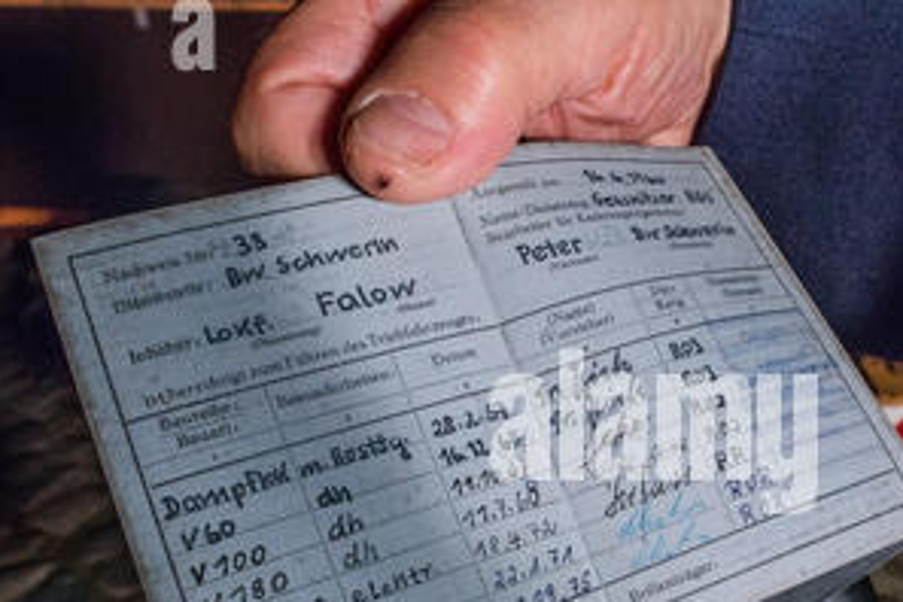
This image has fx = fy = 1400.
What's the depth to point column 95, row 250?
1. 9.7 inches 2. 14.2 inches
1
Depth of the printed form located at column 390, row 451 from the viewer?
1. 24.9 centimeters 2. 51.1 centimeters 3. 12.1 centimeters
1
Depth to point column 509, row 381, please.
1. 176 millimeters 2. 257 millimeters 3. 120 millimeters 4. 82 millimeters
2
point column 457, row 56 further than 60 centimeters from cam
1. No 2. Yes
1
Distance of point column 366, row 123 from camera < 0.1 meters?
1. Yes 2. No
2
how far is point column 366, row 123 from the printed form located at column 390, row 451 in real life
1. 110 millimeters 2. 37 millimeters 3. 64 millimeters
3
